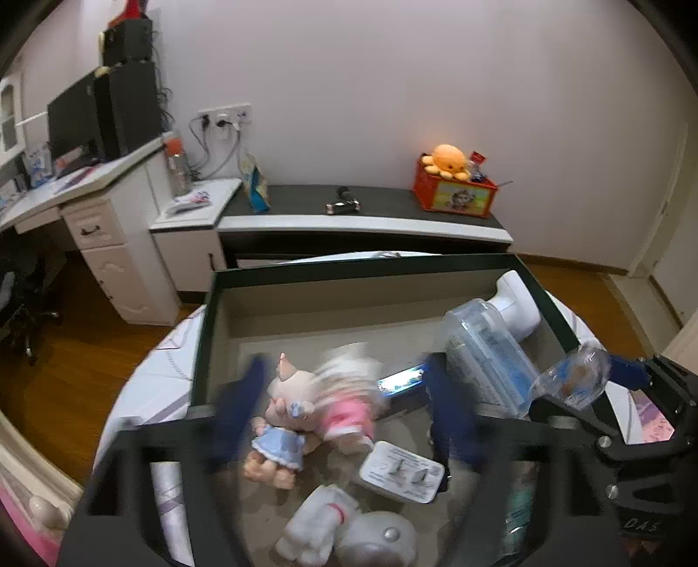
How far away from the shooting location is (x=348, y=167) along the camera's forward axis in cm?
110.6

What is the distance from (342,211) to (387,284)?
778 millimetres

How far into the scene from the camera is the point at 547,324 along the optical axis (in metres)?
0.187

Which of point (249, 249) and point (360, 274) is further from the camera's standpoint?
point (249, 249)

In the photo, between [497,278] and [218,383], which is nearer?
[218,383]

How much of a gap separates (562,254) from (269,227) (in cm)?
197.4

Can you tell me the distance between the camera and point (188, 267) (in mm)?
975

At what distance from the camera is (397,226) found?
0.920m

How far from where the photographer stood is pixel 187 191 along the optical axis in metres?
0.985

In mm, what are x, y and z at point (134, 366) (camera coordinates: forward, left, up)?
(855, 890, -339)

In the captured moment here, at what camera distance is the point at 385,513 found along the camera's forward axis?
0.314 feet

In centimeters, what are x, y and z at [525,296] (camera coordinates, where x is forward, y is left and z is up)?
(19.2, -15.6, -0.8)

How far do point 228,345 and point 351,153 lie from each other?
107.2cm

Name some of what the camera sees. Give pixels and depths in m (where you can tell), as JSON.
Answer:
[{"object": "blister pack", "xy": [402, 471], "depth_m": 0.103}, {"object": "dark-rimmed shallow box", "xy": [210, 305], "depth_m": 0.169}, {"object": "orange toy crate", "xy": [454, 192], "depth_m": 0.970}, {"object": "low dark-topped cabinet", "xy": [393, 205], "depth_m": 1.038}, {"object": "white desk", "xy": [87, 183]}]

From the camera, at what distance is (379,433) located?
0.161 m

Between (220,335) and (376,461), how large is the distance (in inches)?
5.47

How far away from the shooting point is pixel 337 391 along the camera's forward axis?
12.6cm

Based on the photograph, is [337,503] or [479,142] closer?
[337,503]
